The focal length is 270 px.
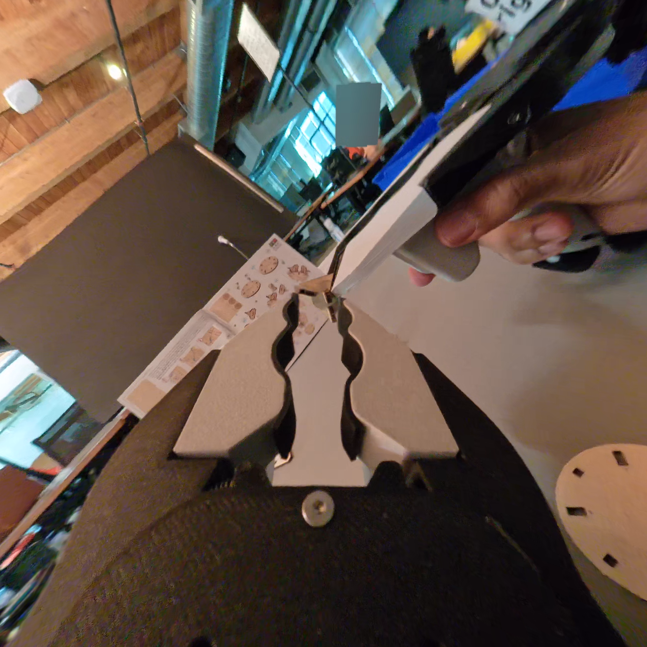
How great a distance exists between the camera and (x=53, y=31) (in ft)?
7.663

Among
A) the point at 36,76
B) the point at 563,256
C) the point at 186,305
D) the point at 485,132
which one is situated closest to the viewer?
the point at 485,132

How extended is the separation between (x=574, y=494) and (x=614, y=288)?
12.7 cm

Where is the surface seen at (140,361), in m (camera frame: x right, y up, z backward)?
(-0.282, -0.058, -0.419)

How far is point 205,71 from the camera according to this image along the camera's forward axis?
127.53 inches

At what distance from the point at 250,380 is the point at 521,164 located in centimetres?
14.4

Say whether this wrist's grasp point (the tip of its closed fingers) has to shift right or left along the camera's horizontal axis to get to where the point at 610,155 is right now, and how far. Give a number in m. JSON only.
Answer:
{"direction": "right", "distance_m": 0.116}

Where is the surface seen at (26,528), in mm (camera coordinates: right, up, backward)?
(-1445, -997, -1320)

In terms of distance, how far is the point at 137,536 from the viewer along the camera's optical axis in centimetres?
4.9

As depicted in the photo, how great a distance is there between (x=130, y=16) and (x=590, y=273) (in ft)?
14.117

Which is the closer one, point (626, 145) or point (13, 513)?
point (626, 145)

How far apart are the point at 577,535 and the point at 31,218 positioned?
6069 mm

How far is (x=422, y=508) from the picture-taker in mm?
50

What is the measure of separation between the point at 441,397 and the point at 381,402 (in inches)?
0.71

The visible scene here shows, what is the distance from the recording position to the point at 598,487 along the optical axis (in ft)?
0.368

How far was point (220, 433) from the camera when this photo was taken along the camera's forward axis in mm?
68

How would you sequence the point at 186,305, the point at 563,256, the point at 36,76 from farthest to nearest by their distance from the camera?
1. the point at 36,76
2. the point at 186,305
3. the point at 563,256

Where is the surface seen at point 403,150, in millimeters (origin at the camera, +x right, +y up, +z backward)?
(144, 314, -492)

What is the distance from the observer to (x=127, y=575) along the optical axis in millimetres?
42

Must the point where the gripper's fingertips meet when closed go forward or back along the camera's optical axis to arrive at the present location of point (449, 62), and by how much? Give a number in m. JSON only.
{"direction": "forward", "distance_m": 1.722}

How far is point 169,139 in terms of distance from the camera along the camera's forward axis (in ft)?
15.137

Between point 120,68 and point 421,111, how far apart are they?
3547 millimetres

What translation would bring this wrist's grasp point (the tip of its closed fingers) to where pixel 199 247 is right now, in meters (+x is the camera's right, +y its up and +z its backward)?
(-0.216, 0.117, -0.321)

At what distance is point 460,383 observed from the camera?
0.196 meters

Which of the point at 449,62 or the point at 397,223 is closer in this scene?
the point at 397,223

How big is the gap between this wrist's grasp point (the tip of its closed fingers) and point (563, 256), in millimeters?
146
